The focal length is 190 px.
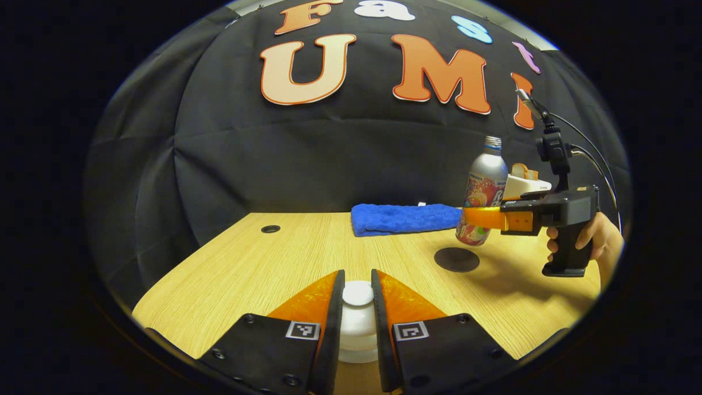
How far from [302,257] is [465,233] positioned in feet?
0.990

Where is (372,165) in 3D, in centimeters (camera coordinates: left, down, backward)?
(-6.3, -10.8, -54.0)

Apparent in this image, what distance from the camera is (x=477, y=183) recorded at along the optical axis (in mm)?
222

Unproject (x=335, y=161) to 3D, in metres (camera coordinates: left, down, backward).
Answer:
(0.046, -0.120, -0.535)

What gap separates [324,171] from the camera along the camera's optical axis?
0.544 metres

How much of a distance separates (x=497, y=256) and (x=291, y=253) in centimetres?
42.7

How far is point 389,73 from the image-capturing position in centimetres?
41.7

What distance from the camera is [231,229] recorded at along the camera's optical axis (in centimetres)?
46.4

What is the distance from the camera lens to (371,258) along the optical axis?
326 millimetres

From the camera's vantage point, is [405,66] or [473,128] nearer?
[405,66]

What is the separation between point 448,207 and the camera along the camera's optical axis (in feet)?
1.670

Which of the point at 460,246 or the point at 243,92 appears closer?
the point at 460,246

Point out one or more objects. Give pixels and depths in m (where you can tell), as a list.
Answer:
- teacup lid (357, 293): 0.111 m
- blue towel (405, 218): 0.459 m
- white teacup (357, 336): 0.081 m
- wooden table (263, 264): 0.300 m
- dark round coaster (457, 259): 0.283 m
- water bottle (485, 183)

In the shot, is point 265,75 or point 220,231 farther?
point 220,231

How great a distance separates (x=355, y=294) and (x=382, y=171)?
47.7 centimetres

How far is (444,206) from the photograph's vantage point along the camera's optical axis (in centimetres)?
52.0

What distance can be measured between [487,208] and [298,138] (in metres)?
0.505

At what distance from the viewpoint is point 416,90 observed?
1.401ft
